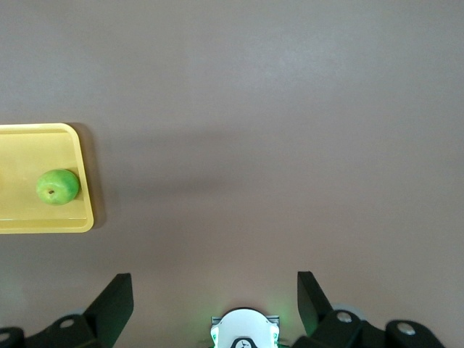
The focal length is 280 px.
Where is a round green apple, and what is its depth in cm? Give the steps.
Position in the image: (56, 188)
Endpoints: (58, 169), (58, 204)
Apparent size = 204 - 169 = 35 px
Actual size: about 7.9 cm
Depth = focal length * actual size / apparent size = 280 * 7.9 / 35 = 63.2 cm
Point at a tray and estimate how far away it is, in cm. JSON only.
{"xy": [32, 148], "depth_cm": 64.9}
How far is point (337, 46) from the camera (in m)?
0.566
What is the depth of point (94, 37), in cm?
58.0
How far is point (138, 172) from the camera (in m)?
0.659
